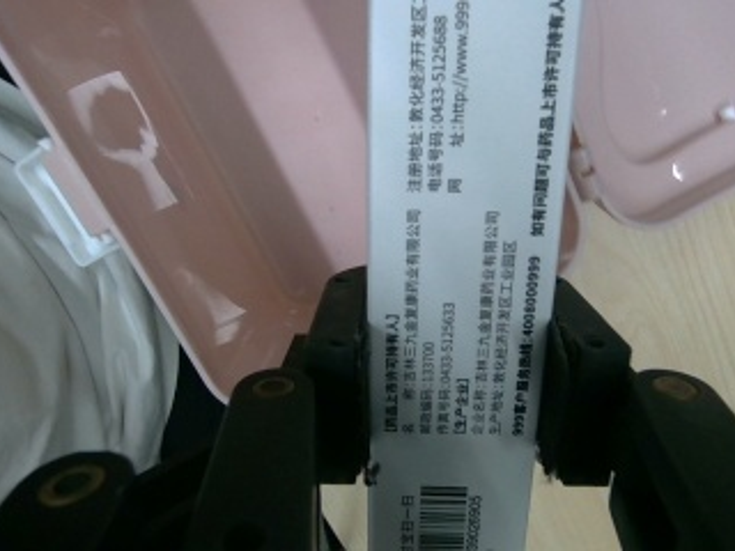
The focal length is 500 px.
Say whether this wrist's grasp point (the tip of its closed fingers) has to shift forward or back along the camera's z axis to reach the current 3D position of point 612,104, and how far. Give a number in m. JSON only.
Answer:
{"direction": "forward", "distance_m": 0.086}

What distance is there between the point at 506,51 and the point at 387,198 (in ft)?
0.088

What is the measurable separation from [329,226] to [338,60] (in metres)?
0.095

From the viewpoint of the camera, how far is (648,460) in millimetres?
60

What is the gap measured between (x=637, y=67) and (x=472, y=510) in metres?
0.191

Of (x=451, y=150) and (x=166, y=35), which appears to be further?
(x=166, y=35)

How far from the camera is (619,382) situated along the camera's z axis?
2.82 inches

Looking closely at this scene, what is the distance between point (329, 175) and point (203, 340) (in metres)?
0.137

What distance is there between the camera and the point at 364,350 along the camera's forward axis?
8.0 centimetres

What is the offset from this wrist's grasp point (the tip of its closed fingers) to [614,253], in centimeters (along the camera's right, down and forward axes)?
(14.4, -2.0, 20.1)

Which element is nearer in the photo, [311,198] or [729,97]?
[729,97]

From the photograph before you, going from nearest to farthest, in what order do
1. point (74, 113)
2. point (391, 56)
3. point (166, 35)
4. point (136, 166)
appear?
point (391, 56) → point (74, 113) → point (136, 166) → point (166, 35)

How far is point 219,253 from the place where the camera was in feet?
0.867

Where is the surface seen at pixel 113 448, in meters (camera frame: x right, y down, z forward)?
(-0.171, 0.117, 0.347)

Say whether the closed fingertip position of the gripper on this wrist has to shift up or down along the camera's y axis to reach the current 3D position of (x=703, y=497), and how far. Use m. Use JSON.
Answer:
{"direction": "down", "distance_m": 0.016}

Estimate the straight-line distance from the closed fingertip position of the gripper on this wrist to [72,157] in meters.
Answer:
0.139

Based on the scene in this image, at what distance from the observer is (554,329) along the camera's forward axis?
0.078 m

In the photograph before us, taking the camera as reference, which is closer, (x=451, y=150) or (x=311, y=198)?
(x=451, y=150)

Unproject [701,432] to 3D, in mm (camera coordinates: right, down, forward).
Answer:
(41, 19, 58)

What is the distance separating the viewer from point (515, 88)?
0.070 metres

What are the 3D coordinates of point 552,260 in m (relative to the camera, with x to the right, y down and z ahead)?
(0.029, -0.002, 0.077)

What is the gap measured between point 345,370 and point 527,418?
0.034m

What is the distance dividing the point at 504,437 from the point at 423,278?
0.032 meters

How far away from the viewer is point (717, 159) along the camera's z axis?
19.9 centimetres

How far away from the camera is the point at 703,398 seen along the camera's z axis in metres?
0.065

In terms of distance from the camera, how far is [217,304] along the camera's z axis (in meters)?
0.232

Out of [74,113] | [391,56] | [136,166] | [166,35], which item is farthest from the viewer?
[166,35]
